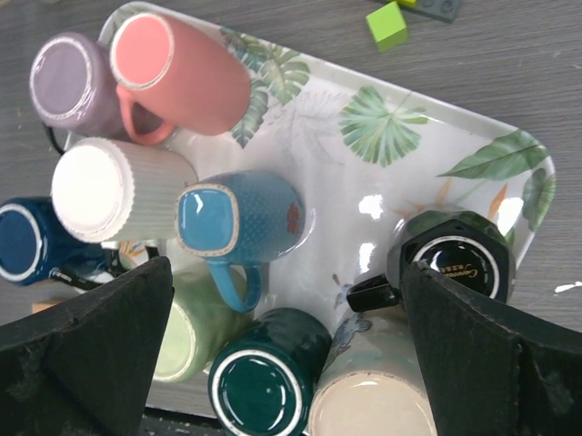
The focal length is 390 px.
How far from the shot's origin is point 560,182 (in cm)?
29.8

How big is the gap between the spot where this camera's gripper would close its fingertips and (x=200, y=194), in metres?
0.139

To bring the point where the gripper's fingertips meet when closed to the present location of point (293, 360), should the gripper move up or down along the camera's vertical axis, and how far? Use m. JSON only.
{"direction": "down", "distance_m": 0.082}

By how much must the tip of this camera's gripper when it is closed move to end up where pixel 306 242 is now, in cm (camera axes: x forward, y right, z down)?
(20.7, 1.5, 0.3)

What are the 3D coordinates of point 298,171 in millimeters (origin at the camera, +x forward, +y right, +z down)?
(357, 7, -42)

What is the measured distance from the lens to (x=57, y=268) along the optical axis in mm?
361

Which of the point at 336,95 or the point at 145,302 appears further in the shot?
the point at 336,95

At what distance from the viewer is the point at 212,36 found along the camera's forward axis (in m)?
0.377

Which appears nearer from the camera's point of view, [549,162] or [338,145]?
[549,162]

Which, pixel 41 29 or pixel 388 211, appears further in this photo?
pixel 41 29

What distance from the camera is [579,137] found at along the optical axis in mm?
294

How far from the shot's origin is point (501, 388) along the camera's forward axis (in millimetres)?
79

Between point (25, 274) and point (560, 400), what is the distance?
1.334 ft

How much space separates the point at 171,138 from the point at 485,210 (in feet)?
0.978

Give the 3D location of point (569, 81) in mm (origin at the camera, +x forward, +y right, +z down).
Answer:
(295, 212, -104)

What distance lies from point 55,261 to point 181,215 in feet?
0.544

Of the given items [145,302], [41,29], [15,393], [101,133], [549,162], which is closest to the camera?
[15,393]

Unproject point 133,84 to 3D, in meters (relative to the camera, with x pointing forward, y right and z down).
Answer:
(0.288, -0.115, -0.098)

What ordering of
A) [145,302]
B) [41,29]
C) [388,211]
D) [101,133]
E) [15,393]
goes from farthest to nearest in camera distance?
1. [41,29]
2. [101,133]
3. [388,211]
4. [145,302]
5. [15,393]

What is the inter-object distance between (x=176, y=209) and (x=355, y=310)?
14.9 centimetres

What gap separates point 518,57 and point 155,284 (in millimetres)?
320

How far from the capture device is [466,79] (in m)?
0.318

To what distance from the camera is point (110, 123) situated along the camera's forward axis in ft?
1.150

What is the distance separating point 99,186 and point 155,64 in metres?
0.104

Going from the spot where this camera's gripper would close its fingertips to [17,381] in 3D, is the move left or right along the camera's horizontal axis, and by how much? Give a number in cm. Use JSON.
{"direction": "left", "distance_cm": 4.5}

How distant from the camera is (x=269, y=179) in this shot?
1.040 feet

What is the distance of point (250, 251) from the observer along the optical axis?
0.283 metres
